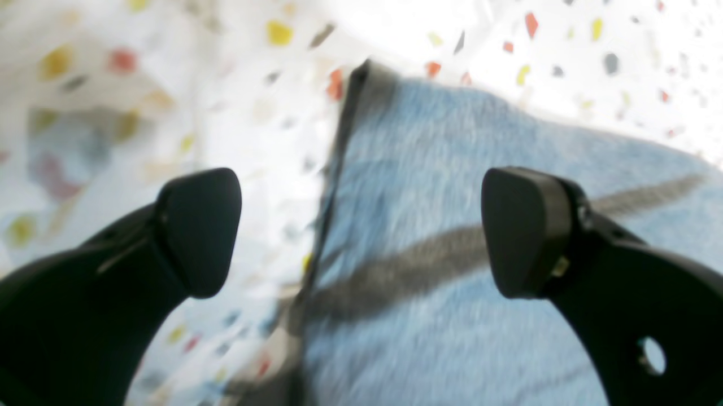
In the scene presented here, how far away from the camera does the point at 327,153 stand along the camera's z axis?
0.526 ft

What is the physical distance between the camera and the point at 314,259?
170mm

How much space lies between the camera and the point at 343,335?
0.186 m

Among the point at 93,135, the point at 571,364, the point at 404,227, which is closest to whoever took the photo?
the point at 93,135

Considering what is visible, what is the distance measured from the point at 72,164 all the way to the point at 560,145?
26.9cm

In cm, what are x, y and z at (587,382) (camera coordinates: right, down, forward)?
(18.8, 15.1, 25.9)

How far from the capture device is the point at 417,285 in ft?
0.631

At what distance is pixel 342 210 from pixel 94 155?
11.4 cm

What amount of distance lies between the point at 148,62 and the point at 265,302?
0.418ft

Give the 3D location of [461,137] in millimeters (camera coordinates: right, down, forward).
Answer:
(55, -41, 180)

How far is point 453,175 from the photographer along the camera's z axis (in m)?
0.182

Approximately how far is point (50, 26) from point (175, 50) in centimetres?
4.7

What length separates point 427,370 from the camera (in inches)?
8.34

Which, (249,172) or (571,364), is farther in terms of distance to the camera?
(571,364)

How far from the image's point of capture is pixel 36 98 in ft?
0.411

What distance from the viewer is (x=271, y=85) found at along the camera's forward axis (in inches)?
5.79

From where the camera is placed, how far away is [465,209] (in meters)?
0.190

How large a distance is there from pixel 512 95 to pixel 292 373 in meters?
0.216

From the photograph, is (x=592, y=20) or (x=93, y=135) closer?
(x=93, y=135)

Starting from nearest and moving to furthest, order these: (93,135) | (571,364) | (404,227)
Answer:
(93,135) < (404,227) < (571,364)

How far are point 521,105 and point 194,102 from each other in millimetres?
183

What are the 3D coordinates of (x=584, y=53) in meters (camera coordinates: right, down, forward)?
(0.141, -0.099, 0.197)
